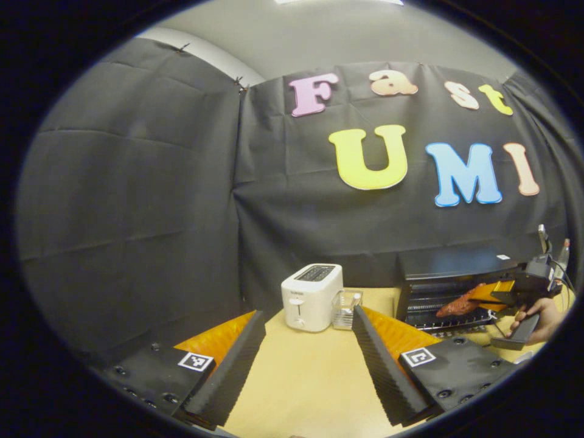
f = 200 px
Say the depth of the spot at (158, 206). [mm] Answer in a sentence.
The spot at (158, 206) sits 599 mm from the camera.
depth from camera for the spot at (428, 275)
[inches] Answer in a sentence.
The spot at (428, 275) appears at a camera distance of 13.6 in.
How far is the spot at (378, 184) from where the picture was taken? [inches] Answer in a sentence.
The distance from the camera to the spot at (378, 184) is 29.7 in.
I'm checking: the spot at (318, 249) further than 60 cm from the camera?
yes
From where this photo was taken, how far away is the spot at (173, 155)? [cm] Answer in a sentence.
The estimated depth of the spot at (173, 155) from the camera is 66.0 cm.
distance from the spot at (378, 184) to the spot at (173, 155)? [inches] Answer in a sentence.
The straight-line distance between the spot at (378, 184) and the spot at (173, 155) is 34.5 in.
